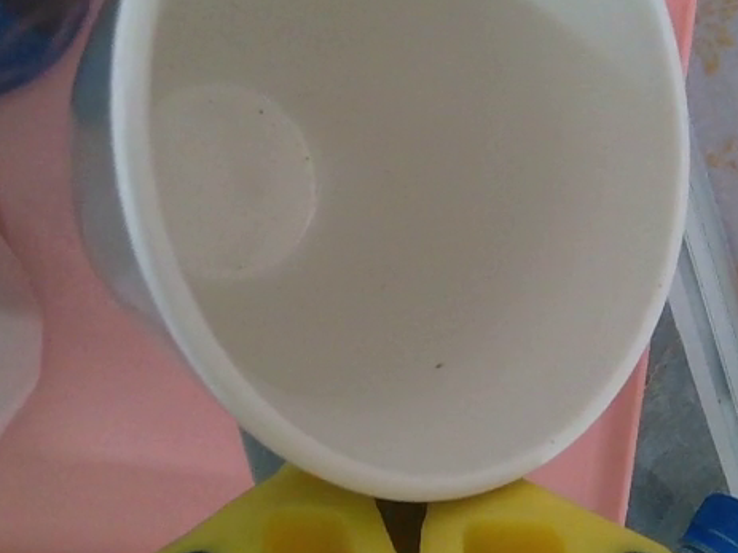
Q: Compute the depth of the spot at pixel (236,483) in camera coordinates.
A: 19.5 cm.
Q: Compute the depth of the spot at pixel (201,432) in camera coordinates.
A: 19.3 cm.
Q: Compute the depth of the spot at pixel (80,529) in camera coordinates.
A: 18.3 cm.
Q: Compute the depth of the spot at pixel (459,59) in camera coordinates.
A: 11.3 cm.
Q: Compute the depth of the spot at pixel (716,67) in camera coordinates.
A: 28.5 cm.
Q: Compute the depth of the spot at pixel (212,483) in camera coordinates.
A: 19.3 cm.
